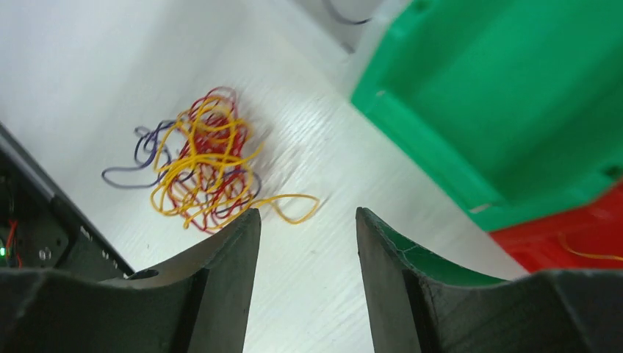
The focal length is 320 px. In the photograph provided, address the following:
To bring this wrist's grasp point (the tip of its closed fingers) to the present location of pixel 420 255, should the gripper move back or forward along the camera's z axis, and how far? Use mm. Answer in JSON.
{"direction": "back", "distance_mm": 61}

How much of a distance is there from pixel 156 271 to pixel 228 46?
22.8cm

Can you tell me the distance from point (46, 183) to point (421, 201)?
37.5 cm

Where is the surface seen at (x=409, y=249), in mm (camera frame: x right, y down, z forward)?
(29, 21, 93)

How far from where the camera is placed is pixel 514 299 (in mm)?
40

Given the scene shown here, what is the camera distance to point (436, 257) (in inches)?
3.47

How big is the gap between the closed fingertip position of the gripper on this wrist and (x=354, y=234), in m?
0.110

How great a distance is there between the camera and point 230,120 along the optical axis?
240 millimetres

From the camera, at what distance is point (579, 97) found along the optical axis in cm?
19.8

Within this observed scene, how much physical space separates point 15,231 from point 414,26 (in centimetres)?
42.6

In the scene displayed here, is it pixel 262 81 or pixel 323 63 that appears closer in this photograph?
pixel 323 63

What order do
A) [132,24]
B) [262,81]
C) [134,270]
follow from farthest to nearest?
[134,270] > [132,24] > [262,81]

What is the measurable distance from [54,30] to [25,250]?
0.230 meters

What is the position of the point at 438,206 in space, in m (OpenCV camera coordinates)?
(0.093, 0.021, 0.231)

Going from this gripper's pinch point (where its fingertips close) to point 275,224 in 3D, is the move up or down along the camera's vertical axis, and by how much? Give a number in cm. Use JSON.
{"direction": "down", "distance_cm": 2.3}

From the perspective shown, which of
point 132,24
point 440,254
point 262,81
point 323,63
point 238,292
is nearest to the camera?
point 238,292

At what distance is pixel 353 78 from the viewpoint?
0.194 meters

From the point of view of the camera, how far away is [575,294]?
0.032 metres

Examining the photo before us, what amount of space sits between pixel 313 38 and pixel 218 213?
15.7 centimetres

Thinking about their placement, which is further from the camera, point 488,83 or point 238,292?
point 488,83

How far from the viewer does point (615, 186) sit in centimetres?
13.5

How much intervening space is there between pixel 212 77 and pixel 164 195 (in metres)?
0.116

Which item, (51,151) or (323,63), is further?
(51,151)

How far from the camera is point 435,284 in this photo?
0.061 m

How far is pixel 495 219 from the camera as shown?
0.183 m

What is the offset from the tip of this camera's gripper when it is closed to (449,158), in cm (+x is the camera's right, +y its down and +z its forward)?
(8.3, -2.8, 3.5)

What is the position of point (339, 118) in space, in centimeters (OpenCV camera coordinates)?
(2.2, -4.6, 24.3)
